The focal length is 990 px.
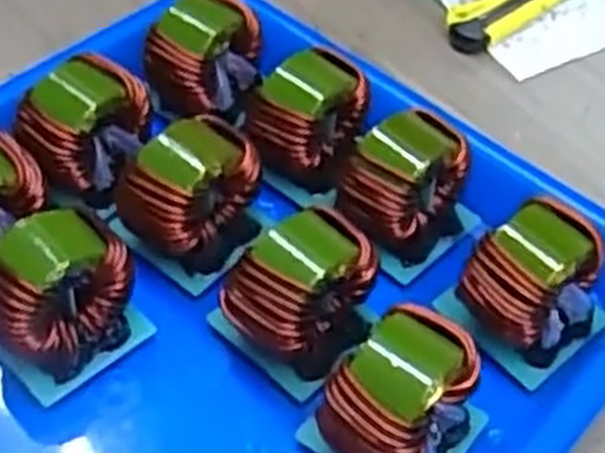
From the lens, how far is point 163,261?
36.4 centimetres

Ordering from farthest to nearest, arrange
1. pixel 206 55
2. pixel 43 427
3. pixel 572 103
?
1. pixel 572 103
2. pixel 206 55
3. pixel 43 427

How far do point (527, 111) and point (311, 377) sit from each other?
181mm

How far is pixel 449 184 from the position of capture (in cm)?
36.9

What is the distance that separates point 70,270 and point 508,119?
0.220m

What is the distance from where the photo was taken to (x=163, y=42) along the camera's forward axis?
0.390 metres

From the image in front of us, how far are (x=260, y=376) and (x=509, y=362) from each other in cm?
8.6

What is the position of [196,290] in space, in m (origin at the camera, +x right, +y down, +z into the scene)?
(-0.038, 0.023, 0.364)

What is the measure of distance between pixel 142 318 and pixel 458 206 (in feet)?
0.414

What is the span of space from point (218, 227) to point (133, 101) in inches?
2.24

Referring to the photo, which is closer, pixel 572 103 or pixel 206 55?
pixel 206 55

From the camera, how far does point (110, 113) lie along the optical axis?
365 mm

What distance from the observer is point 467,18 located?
0.467 m

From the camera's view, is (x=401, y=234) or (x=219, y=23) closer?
(x=401, y=234)

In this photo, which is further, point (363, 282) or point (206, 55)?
point (206, 55)

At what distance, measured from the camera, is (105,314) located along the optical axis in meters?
0.335

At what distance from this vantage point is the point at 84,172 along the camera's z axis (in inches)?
14.50

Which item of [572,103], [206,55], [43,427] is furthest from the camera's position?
[572,103]

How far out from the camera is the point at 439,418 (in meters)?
0.311

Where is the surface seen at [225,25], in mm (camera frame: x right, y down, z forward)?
(-31, -80, 395)

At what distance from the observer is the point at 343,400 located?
0.294 meters

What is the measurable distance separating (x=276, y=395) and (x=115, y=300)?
0.062m

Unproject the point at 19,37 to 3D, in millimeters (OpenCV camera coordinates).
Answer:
(-132, -89, 465)
